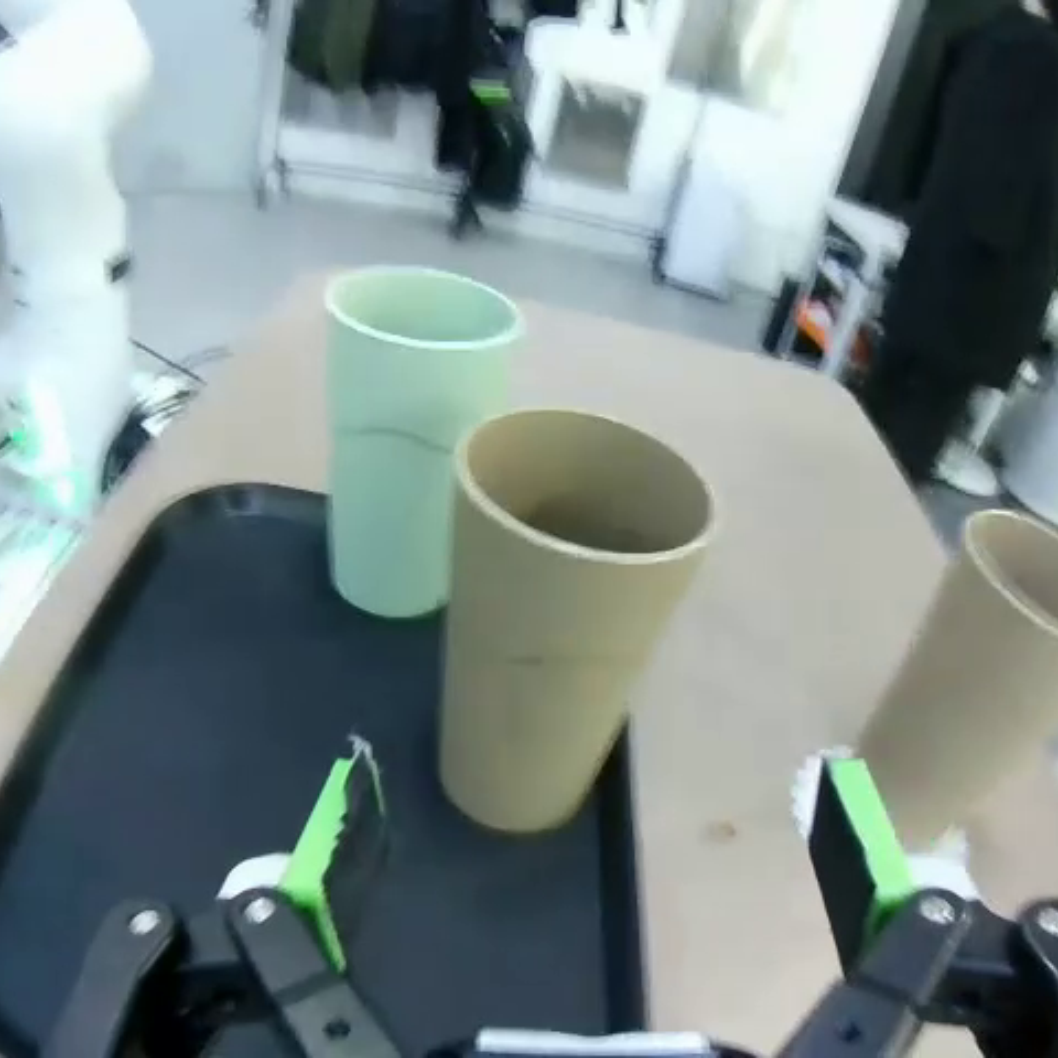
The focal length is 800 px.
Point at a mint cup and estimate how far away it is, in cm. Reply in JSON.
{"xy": [413, 430], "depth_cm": 32.4}
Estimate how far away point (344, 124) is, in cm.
342.8
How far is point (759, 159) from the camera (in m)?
3.583
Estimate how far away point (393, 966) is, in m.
0.259
